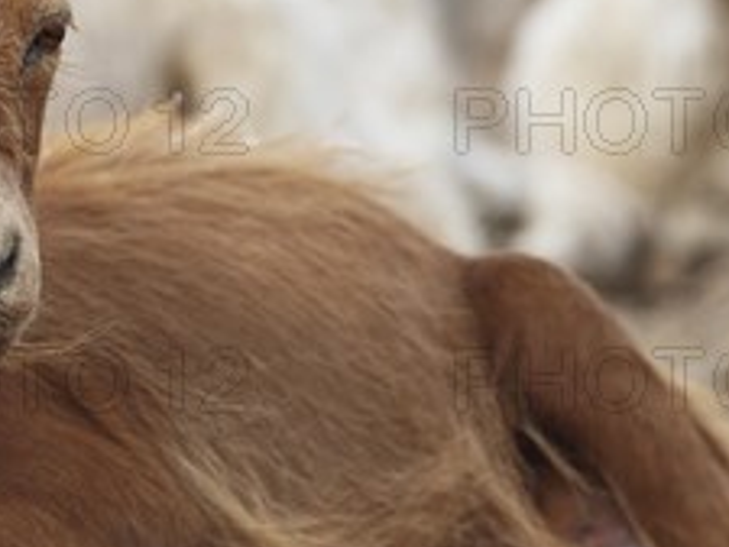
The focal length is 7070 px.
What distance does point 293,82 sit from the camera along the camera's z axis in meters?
18.0

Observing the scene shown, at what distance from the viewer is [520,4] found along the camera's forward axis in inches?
897

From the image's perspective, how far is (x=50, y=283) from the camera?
1094 centimetres

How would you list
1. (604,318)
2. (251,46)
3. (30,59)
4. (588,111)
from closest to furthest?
1. (30,59)
2. (604,318)
3. (251,46)
4. (588,111)

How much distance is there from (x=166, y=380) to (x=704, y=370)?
784 centimetres

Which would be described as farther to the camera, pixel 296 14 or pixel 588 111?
pixel 588 111

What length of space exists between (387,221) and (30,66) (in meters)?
2.56

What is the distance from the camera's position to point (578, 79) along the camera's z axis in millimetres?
21671

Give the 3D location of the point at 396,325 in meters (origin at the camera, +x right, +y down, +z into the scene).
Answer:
(0.05, 0.09, 11.69)

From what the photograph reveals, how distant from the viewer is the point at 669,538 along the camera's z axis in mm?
11794

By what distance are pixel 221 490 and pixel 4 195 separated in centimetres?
176

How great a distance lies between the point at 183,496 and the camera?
10.7 meters

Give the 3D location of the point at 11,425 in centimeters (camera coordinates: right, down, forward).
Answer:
(-52, 23, 1050)

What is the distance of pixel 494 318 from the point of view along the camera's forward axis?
39.2 ft

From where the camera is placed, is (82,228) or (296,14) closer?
(82,228)

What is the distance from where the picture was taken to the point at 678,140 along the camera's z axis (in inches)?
838

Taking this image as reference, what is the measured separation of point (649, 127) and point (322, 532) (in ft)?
33.7

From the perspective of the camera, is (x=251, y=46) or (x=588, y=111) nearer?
(x=251, y=46)

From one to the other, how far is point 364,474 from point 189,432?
0.51 m

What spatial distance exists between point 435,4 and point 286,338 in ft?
34.8

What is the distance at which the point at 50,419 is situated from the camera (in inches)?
417

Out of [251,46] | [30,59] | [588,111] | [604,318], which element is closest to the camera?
[30,59]

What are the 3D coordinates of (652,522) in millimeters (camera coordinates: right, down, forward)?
(481, 416, 11832)
